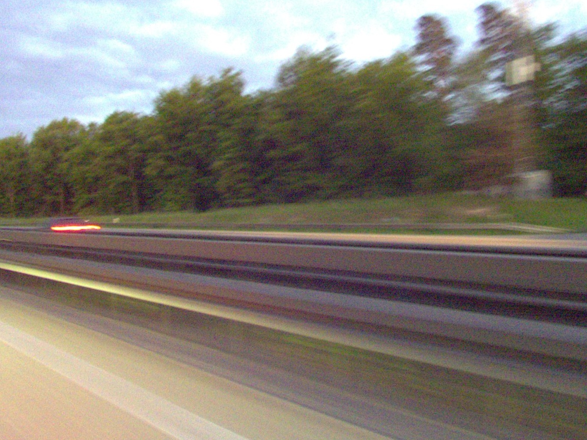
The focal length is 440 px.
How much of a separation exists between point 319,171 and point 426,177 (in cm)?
1532

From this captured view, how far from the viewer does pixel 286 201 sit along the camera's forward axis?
163 ft

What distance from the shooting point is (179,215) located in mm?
54675

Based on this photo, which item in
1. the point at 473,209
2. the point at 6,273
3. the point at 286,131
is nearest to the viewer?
the point at 6,273

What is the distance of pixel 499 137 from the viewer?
30.9 m

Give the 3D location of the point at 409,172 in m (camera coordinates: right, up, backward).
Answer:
(10.65, 4.22, -40.04)

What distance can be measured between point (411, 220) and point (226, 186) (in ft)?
91.4

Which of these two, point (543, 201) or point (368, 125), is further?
point (368, 125)

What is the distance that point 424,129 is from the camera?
42806 mm

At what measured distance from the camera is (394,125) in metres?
38.9

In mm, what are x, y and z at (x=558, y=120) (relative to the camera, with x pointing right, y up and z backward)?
(32080, 11680, -53025)

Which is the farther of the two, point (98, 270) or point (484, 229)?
point (484, 229)

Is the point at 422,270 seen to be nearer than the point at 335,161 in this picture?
Yes

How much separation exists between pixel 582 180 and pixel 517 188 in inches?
781

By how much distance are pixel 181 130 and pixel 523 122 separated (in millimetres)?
46079

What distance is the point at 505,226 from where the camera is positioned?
2814cm

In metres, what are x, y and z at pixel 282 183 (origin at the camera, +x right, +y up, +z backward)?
(-1.20, 3.90, -47.73)

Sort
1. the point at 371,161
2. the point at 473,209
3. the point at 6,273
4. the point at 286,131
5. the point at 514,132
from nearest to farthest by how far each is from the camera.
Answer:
the point at 6,273 → the point at 514,132 → the point at 473,209 → the point at 371,161 → the point at 286,131

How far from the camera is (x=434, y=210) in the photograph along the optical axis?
32733 millimetres

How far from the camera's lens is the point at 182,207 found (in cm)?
6293

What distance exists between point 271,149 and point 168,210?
21.2m

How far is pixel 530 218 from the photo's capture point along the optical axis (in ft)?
97.9

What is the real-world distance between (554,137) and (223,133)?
42704mm
